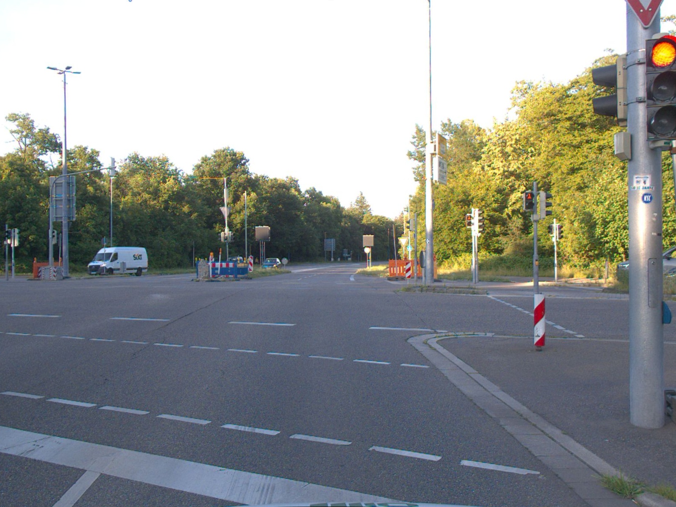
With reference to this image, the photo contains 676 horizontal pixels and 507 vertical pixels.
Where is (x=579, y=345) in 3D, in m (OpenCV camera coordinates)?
(3.74, 1.36, 10.66)

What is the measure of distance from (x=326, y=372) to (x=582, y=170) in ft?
153

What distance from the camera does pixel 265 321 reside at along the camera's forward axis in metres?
14.4

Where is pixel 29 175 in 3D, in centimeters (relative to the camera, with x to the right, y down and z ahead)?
(-3545, -851, 7782)

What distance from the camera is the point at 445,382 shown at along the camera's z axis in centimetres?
793

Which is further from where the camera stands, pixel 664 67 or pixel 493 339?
pixel 493 339

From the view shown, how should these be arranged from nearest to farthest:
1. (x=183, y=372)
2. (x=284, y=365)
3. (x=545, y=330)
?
(x=183, y=372) < (x=284, y=365) < (x=545, y=330)

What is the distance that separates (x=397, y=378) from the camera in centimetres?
816

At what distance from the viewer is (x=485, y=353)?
10011mm

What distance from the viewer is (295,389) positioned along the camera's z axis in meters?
7.49

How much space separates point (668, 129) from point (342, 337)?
274 inches

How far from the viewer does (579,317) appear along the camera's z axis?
14.7 m

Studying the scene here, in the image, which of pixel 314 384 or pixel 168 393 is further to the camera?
pixel 314 384

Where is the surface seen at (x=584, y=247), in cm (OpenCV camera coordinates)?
(1725, -37, 4800)

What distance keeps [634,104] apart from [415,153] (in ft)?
245

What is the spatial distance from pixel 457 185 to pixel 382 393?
5658cm

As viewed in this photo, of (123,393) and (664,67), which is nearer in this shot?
(664,67)

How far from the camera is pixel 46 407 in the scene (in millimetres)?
6679

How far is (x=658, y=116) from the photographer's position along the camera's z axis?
18.5ft

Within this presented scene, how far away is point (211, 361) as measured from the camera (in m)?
9.19

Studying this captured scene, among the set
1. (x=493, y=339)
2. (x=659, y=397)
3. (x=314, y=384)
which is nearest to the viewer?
(x=659, y=397)

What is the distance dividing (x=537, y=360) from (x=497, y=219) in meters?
55.9

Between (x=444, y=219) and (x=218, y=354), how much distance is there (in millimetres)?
51781
